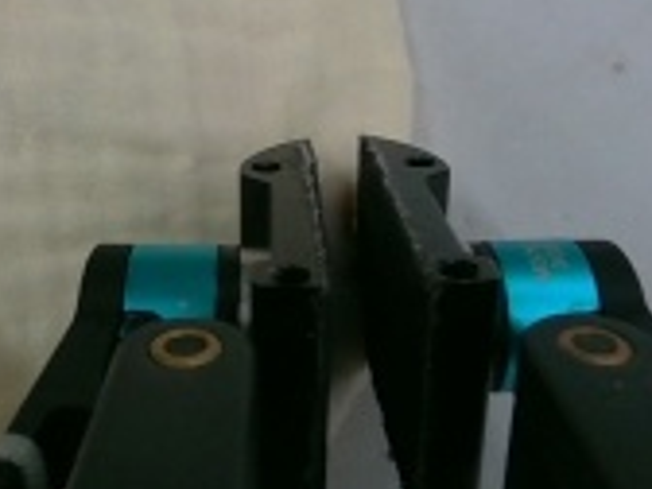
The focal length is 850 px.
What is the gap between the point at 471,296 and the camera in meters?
0.075

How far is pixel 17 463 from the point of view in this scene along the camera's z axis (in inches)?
2.40

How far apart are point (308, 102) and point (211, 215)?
0.018 metres

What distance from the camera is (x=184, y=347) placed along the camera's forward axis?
68 millimetres

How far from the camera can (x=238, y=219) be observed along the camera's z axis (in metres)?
0.089

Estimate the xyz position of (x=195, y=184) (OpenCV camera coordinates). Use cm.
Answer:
(-1.5, -0.7, 9.8)

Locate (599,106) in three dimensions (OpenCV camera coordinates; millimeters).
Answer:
(37, -19, 118)

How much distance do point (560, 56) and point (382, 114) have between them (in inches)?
1.37

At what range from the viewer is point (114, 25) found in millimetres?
103

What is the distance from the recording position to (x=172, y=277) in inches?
3.17

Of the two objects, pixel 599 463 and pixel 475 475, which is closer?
pixel 599 463

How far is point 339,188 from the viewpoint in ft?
0.321

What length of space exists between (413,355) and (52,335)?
0.042m

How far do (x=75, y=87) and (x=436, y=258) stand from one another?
5.0cm

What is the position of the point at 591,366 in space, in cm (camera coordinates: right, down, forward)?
(2.1, 0.9, 6.9)

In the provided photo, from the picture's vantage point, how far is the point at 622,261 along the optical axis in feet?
0.268

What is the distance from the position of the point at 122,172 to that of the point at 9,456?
0.143ft

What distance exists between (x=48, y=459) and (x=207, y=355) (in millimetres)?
15

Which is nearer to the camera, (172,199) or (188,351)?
(188,351)

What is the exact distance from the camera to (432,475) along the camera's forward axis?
0.266 feet
